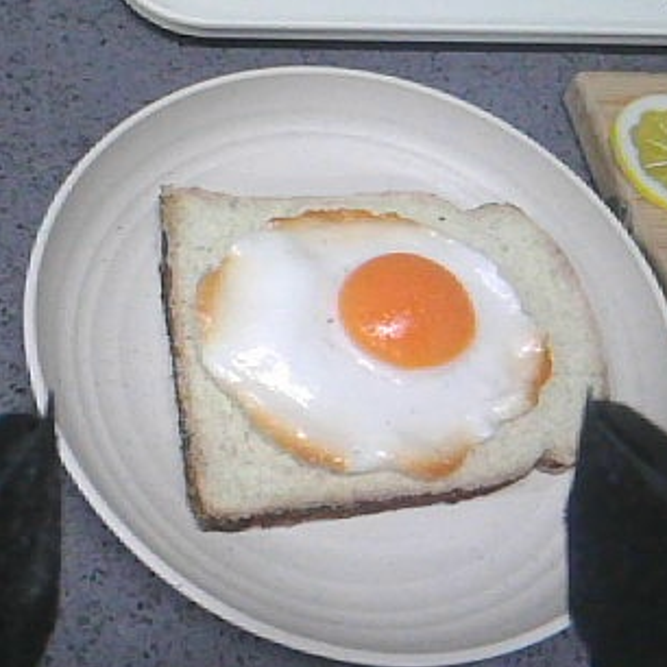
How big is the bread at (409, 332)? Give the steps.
Actual size ≈ 13.4 cm
Endpoints: (173, 362), (588, 311)
Size in pixels = √((588 - 173)² + (362 - 311)²) = 418 px
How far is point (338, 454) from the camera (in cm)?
29.2
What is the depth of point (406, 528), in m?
0.304
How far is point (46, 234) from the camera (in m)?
0.308
